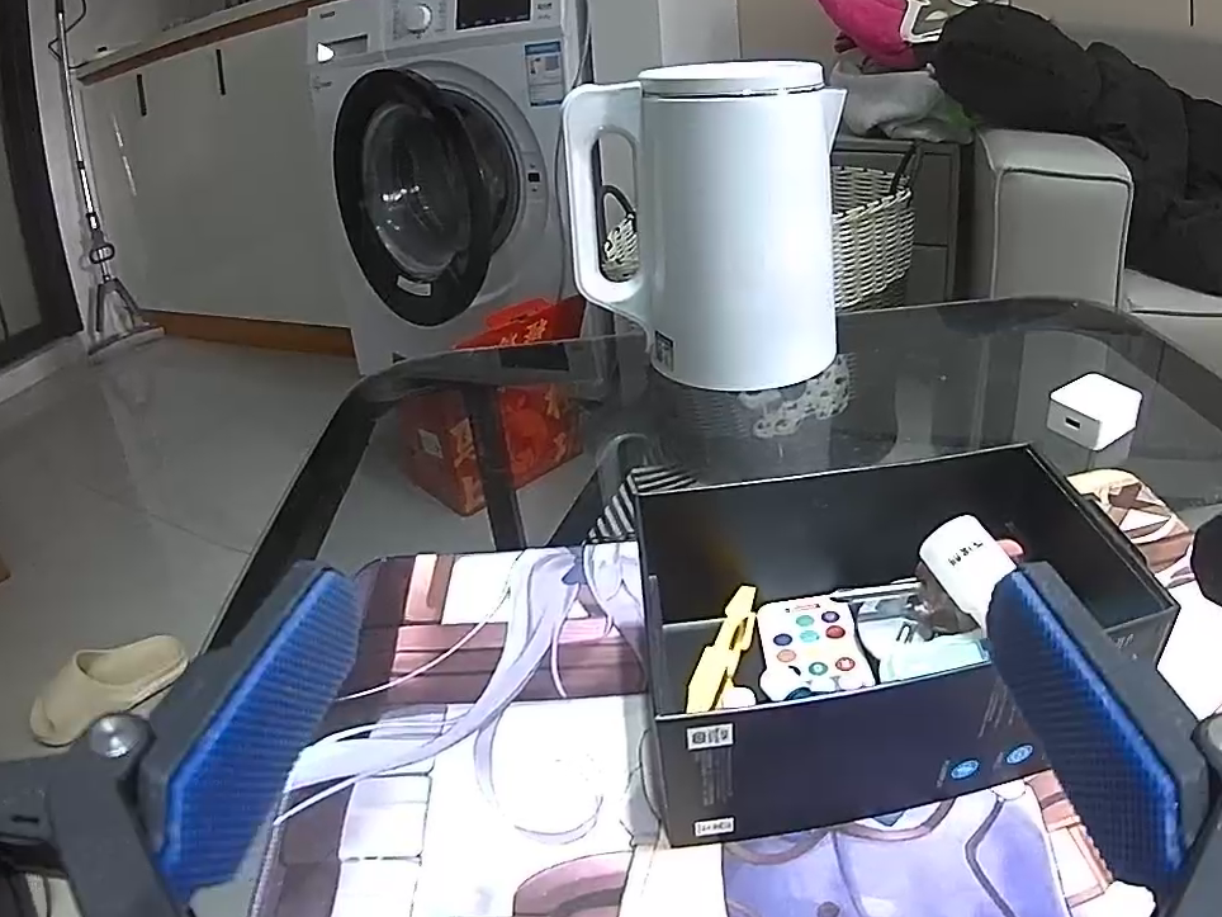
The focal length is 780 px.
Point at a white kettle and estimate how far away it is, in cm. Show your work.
Location: (729, 294)
Endpoints: (702, 64), (702, 387)
Span in the image = 387 - 64 = 323 px
True span ≈ 22.6 cm
Distance = focal length * true span / span in the image = 780 * 22.6 / 323 = 54.6 cm
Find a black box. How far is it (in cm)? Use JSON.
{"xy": [772, 769], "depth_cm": 20.7}
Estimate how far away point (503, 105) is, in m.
1.292
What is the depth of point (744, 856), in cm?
21.9
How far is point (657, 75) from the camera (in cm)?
51.7
